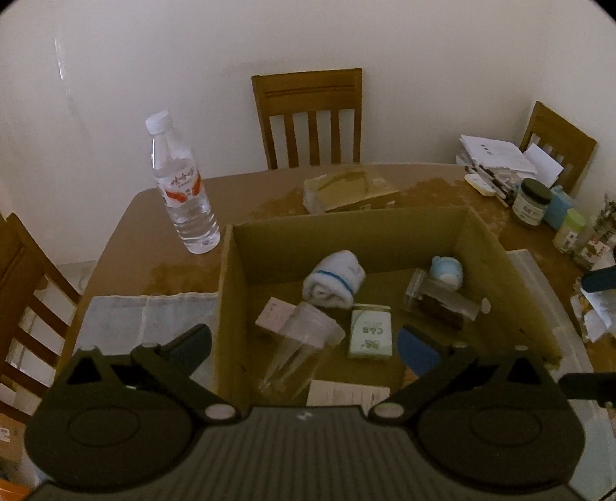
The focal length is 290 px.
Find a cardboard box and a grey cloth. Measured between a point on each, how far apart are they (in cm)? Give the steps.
Cardboard box: at (360, 188), depth ≈ 41.4 cm
Grey cloth: at (116, 324), depth ≈ 32.6 cm
Offset in the image plane ≈ 39.3 cm
Depth offset = 41.4 - 32.6 = 8.8 cm
Total distance = √(offset in the image plane² + depth offset²) = √(39.3² + 8.8²) = 40.3 cm
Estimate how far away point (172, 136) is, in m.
0.30
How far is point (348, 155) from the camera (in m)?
1.03
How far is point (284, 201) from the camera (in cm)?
49.6
